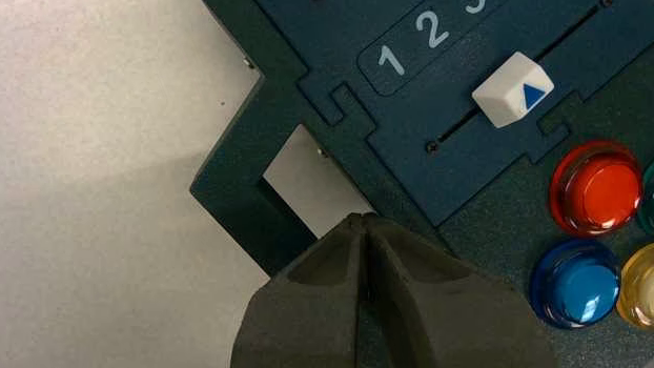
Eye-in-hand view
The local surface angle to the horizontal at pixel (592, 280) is 12°.
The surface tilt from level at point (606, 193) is 2°.
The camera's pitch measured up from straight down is 17°.
